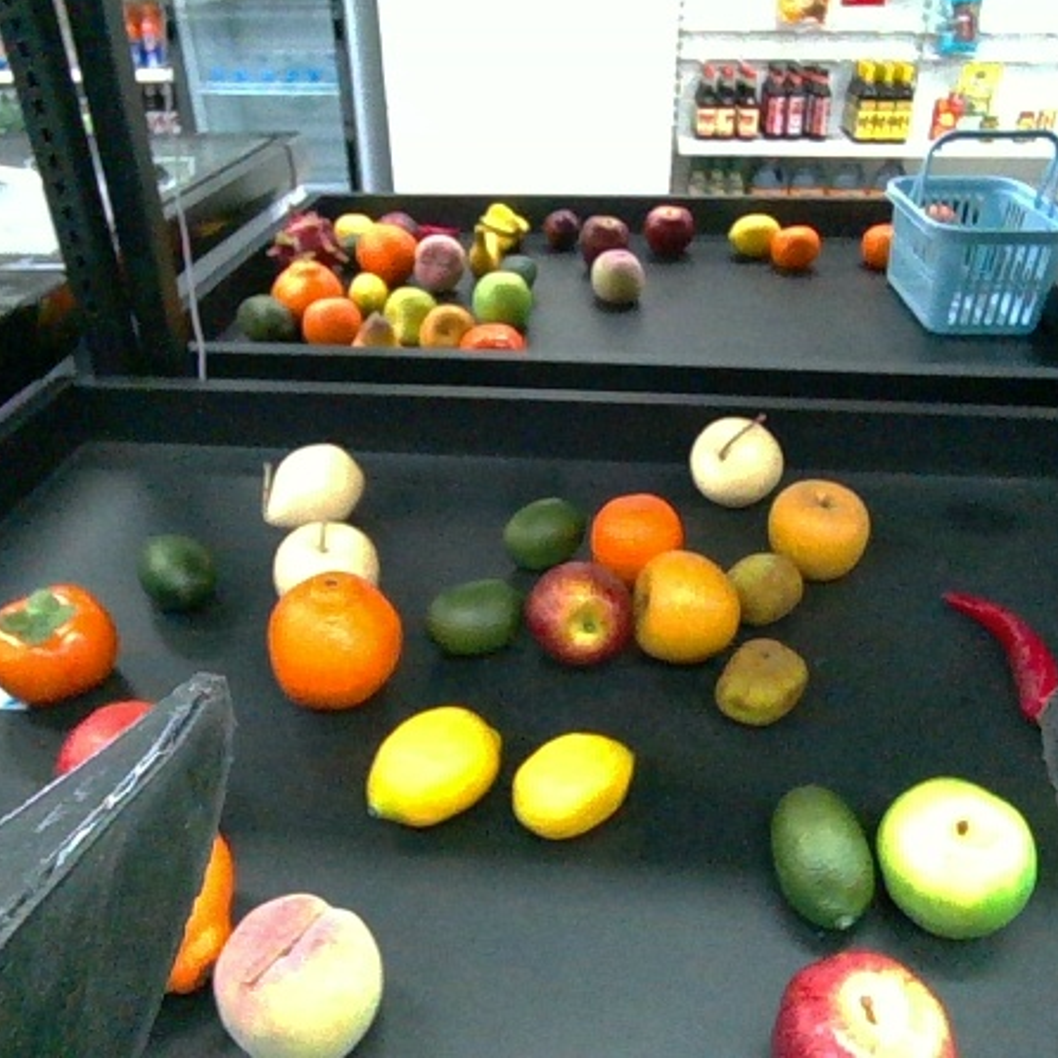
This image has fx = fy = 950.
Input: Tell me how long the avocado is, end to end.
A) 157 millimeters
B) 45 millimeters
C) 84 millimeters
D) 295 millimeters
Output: C
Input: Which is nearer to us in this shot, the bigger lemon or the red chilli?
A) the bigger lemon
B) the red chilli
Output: A
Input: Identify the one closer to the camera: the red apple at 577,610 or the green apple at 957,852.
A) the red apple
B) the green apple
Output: B
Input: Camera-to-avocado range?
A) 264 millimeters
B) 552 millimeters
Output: B
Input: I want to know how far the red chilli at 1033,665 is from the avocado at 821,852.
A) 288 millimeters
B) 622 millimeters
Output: A
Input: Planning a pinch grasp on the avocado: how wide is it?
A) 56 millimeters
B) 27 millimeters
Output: A
